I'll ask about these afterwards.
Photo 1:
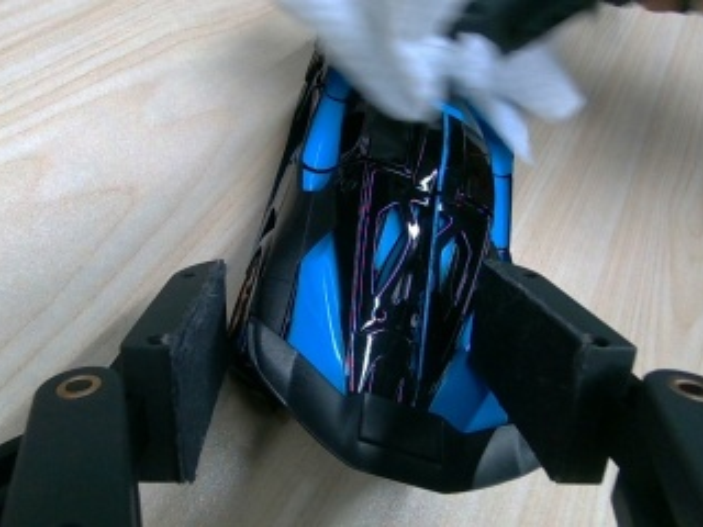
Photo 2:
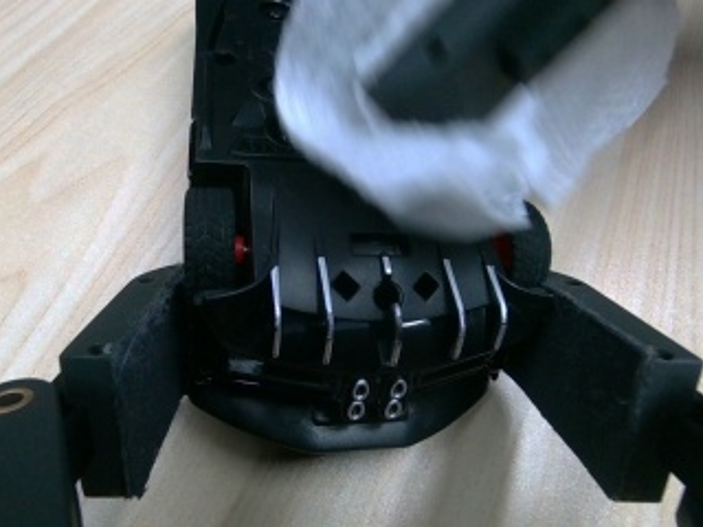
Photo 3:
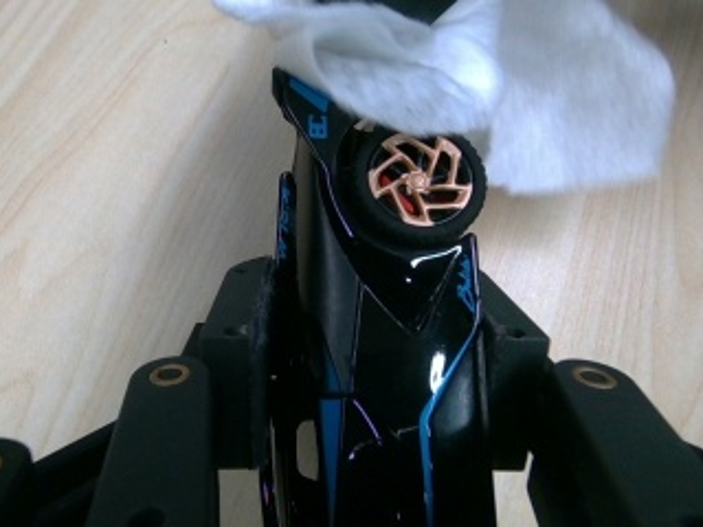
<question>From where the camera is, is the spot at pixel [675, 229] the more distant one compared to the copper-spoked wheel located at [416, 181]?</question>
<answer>Yes.</answer>
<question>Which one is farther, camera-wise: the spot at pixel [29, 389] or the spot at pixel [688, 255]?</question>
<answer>The spot at pixel [688, 255].</answer>
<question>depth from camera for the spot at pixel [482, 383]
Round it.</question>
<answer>7 centimetres.</answer>
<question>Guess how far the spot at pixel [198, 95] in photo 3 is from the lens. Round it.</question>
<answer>15 centimetres.</answer>
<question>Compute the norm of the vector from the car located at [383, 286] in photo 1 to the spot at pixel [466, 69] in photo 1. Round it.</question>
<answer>6 centimetres.</answer>
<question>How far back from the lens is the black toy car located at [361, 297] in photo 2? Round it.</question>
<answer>7 centimetres.</answer>
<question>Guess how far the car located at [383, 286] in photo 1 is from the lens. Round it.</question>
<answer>9 centimetres.</answer>
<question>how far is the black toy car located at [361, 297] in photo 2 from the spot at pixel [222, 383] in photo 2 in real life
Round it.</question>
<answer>3 centimetres.</answer>
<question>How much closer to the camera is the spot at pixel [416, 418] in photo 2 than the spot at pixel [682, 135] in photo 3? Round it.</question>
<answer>8 centimetres.</answer>
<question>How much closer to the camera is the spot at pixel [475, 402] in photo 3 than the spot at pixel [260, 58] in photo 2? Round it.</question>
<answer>2 centimetres.</answer>
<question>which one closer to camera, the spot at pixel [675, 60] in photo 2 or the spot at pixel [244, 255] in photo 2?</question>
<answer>The spot at pixel [244, 255] in photo 2.</answer>
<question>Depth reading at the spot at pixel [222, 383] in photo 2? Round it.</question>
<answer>8 centimetres.</answer>
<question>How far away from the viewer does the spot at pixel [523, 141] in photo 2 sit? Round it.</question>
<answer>8 centimetres.</answer>
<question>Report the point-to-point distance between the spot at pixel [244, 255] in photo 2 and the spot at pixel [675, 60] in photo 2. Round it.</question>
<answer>17 centimetres.</answer>
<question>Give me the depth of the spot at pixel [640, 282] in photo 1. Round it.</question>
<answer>19 centimetres.</answer>
